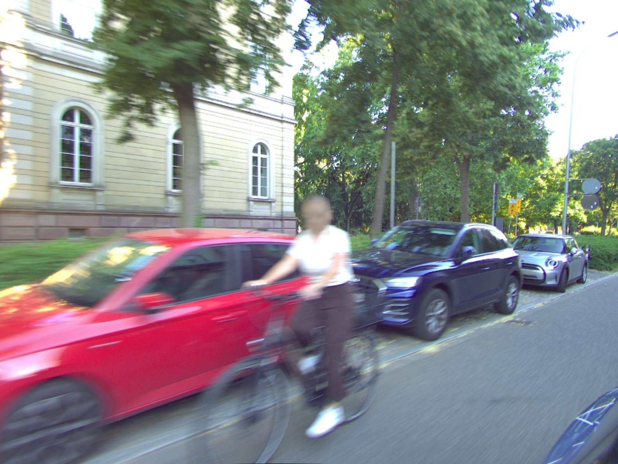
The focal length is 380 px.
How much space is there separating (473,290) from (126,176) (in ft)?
53.4

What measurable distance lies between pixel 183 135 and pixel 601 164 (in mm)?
30816

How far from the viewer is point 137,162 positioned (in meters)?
17.9

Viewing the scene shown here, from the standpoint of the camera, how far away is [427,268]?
5.51 metres

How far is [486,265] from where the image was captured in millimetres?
6399

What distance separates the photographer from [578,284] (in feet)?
37.7

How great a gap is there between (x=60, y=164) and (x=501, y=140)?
1971cm

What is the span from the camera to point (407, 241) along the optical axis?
7.87m

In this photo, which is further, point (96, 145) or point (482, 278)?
point (96, 145)

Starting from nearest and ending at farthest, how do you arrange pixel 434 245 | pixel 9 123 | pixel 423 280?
1. pixel 423 280
2. pixel 434 245
3. pixel 9 123

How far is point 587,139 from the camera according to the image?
2934 centimetres

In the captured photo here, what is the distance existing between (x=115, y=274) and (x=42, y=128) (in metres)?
16.1

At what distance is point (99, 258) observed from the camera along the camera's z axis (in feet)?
11.2

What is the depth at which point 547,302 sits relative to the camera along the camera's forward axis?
345 inches

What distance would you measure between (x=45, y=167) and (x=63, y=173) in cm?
293

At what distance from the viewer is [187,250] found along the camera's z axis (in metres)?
3.18

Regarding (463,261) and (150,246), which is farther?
(463,261)

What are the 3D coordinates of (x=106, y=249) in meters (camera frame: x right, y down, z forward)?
(-1.88, 0.16, 3.43)

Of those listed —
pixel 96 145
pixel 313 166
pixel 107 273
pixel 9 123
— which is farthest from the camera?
pixel 313 166

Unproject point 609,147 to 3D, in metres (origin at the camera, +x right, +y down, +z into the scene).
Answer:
(20.78, -5.68, 28.26)

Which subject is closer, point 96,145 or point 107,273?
point 107,273

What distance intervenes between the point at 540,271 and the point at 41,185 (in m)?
17.8

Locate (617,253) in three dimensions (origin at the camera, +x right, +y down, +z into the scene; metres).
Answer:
(12.89, 0.85, 17.12)
